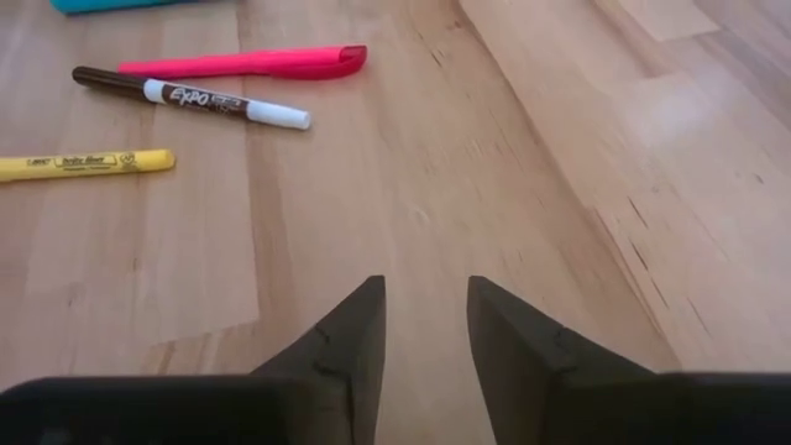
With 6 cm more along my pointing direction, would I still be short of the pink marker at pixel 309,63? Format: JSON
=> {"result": true}
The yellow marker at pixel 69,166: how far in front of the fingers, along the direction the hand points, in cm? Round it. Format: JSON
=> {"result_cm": 8}
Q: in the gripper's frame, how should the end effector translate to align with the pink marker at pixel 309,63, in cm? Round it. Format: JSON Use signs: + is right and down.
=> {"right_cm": -5, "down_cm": -6}
